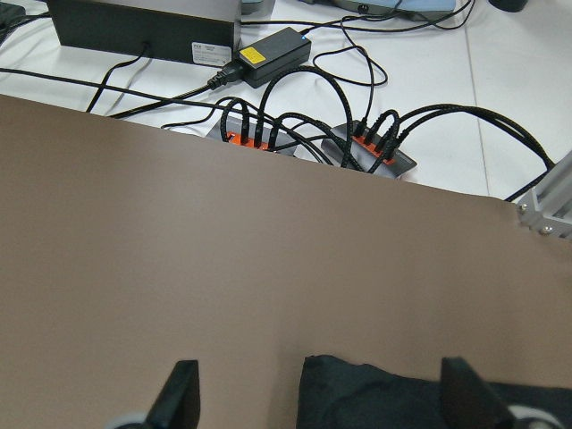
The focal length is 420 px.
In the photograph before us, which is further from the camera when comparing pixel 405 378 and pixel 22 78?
pixel 22 78

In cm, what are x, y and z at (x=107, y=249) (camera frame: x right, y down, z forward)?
(-12.9, 2.4, 30.1)

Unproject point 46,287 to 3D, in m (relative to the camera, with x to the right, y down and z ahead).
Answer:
(-0.160, 0.047, 0.277)

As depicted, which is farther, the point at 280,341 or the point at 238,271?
the point at 238,271

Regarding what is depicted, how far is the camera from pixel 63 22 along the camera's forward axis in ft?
1.610

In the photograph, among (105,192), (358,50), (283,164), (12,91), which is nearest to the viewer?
(105,192)

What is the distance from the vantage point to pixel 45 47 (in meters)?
0.511

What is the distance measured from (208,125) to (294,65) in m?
0.162

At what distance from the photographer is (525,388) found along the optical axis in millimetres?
279

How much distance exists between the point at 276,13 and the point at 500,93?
1.138 feet

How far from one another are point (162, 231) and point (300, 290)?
114mm

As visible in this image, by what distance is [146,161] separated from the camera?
353 mm

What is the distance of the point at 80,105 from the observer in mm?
467

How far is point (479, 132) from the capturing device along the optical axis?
0.540 meters

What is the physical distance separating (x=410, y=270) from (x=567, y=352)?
0.405 feet

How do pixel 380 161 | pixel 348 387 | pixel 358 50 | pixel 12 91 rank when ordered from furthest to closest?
1. pixel 358 50
2. pixel 12 91
3. pixel 380 161
4. pixel 348 387

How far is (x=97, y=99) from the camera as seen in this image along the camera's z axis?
47.4 centimetres

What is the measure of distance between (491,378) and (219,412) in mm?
182

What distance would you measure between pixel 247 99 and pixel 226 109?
0.140 meters

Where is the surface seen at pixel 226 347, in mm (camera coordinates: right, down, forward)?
(-39, 85, 270)

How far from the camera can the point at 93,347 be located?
0.258 metres

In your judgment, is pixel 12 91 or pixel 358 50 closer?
pixel 12 91

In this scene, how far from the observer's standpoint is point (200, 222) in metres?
0.326
